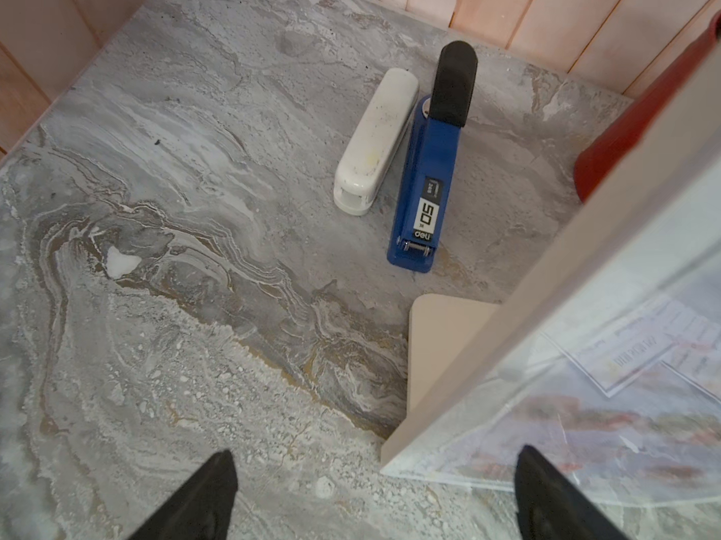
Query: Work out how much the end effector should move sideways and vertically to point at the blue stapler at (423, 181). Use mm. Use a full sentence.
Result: In its own frame, the gripper should go toward the blue stapler at (423, 181) by 32 millimetres to the right and 36 millimetres up.
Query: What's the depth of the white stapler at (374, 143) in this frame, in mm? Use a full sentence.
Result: Seen from the camera, the white stapler at (374, 143) lies at a depth of 227 millimetres.
